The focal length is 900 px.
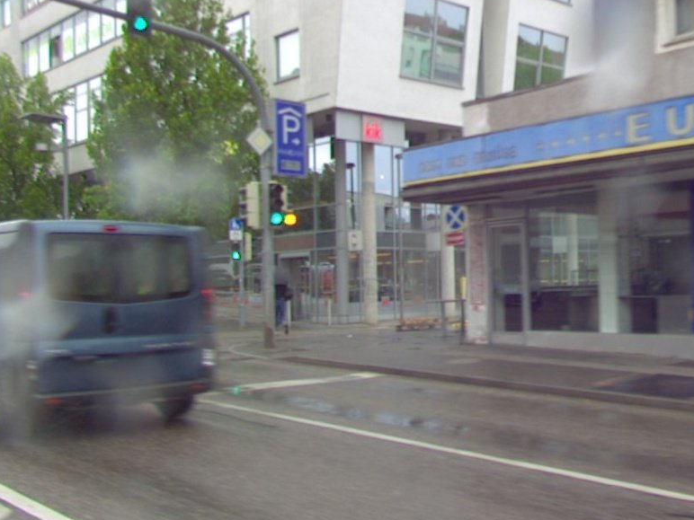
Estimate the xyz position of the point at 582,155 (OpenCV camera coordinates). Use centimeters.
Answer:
(323, -141, 1200)

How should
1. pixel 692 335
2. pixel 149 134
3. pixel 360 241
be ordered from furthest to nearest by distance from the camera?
pixel 360 241 → pixel 149 134 → pixel 692 335

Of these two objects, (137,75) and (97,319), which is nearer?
(97,319)

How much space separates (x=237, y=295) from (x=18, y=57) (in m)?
50.3

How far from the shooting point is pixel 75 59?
48.2 m

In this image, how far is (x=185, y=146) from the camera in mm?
28439

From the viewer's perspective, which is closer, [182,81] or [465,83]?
[182,81]

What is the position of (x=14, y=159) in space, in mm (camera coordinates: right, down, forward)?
(-14505, -4405, 43640)

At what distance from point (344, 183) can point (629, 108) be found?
22.2 m

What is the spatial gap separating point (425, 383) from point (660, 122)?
459cm

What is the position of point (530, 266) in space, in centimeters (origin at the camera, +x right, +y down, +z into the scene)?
(307, 11, 1476)

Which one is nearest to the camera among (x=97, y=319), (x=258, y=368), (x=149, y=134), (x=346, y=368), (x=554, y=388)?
(x=97, y=319)

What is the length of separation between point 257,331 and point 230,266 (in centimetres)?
82

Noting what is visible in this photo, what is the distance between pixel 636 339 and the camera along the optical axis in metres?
12.9

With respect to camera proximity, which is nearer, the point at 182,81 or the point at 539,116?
the point at 539,116

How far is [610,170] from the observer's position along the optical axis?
11.5 m

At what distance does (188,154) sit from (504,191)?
18083 mm

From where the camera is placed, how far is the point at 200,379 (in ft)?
26.5

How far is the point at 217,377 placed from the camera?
27.0ft

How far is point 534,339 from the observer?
14.5 meters

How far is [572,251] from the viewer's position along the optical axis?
21.4 metres

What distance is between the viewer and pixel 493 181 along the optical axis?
43.6 feet

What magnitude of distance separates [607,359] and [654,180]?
2.63 metres
